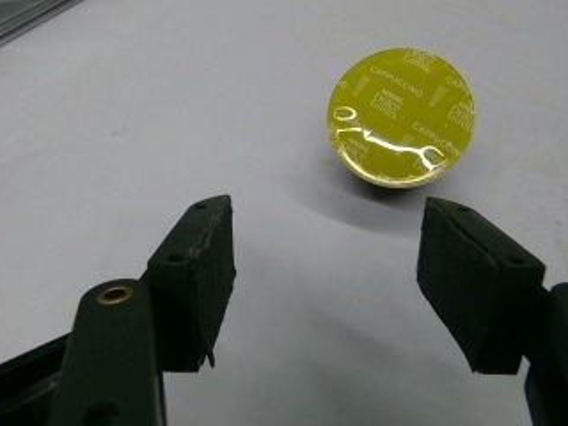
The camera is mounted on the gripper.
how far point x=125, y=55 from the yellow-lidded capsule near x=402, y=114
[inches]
7.6 in.
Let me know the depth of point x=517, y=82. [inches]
8.3 in.
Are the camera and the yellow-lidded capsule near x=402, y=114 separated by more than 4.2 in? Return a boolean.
True
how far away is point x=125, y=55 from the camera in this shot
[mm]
250 mm.
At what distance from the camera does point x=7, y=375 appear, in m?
0.062 m.
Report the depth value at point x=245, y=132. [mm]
197 mm.
